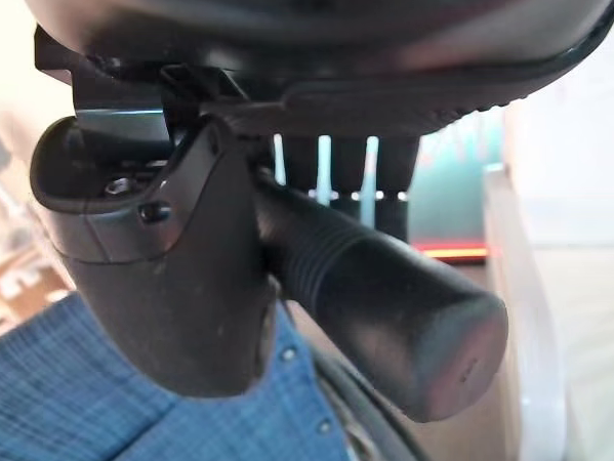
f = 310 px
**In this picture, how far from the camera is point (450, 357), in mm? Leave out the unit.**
63

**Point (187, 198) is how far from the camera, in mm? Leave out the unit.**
63

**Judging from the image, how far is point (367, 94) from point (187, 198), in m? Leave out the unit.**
0.042

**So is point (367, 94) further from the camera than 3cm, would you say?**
yes

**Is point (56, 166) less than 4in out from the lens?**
yes

